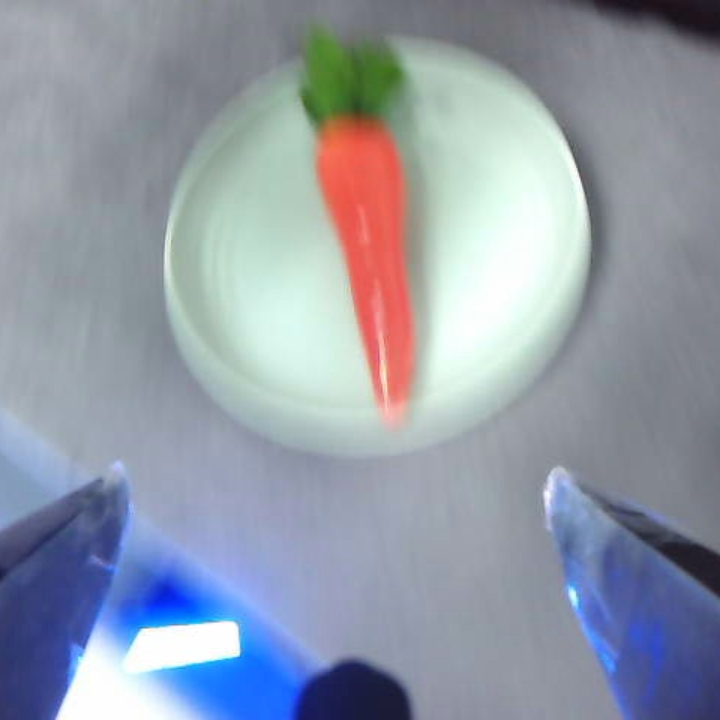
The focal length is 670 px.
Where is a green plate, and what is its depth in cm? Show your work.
Position in the image: (498, 228)
Endpoints: (167, 301), (584, 200)
Size in pixels = √((584 - 167)² + (301 - 200)²) = 429 px
Actual size ≈ 20.5 cm
Depth = focal length × actual size / size in pixels = 670 × 20.5 / 429 = 32.0 cm
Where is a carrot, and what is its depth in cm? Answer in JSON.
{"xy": [351, 83], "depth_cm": 32.0}
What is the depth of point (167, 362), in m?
0.349
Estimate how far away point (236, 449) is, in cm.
33.0
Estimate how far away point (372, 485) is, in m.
0.312
